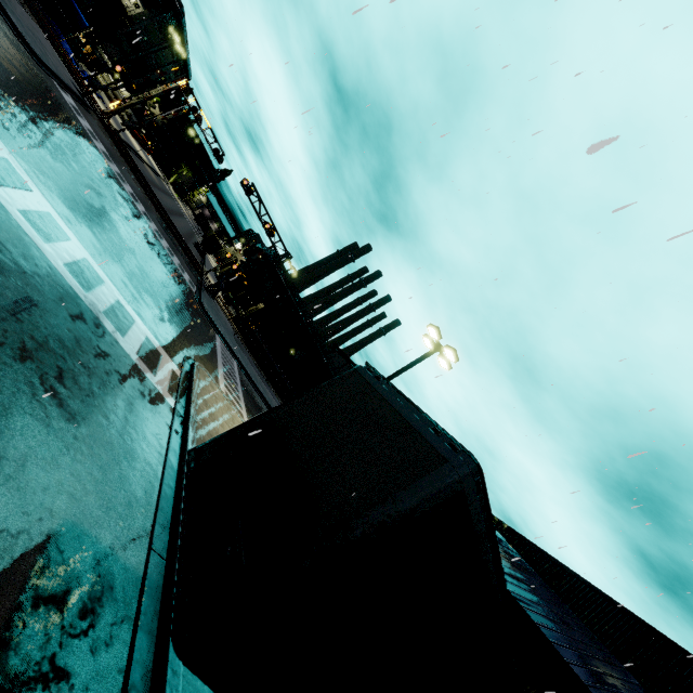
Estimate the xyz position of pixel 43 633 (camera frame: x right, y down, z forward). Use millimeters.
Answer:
(-3173, 3014, 3633)

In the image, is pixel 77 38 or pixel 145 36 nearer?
pixel 77 38

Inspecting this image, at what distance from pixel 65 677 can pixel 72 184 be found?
49.9ft

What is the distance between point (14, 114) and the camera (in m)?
11.4

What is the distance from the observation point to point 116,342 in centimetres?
909

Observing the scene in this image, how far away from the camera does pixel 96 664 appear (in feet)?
13.1

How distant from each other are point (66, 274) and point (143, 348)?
286cm

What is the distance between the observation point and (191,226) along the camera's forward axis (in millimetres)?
75688

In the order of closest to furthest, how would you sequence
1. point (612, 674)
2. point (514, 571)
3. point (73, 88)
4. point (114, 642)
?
point (114, 642) < point (612, 674) < point (514, 571) < point (73, 88)

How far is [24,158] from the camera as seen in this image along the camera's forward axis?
10094 millimetres

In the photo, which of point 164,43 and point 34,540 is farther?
point 164,43

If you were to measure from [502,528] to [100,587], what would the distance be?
18.1m

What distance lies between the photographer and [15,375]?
5230 millimetres

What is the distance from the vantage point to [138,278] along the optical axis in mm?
14305

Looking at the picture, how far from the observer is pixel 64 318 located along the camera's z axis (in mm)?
7367

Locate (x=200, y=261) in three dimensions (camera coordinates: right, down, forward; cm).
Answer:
(-2050, -1197, 4878)

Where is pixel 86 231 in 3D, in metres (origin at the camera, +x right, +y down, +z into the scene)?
(-8.73, -3.86, 11.61)

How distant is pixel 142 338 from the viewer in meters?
11.0

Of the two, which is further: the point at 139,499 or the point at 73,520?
the point at 139,499

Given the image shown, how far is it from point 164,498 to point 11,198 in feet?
25.5

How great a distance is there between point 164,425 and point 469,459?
833cm

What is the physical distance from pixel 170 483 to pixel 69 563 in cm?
325

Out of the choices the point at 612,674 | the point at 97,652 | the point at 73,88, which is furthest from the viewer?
the point at 73,88
